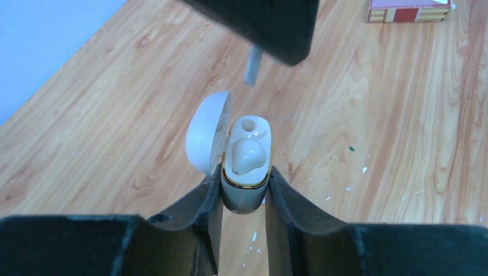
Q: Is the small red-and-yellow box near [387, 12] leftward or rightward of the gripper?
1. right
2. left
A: 1
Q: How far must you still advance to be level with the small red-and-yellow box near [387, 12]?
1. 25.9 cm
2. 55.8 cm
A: 1
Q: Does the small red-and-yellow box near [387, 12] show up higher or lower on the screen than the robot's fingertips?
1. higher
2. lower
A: 1
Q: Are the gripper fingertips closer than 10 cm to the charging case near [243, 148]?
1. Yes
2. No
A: 1
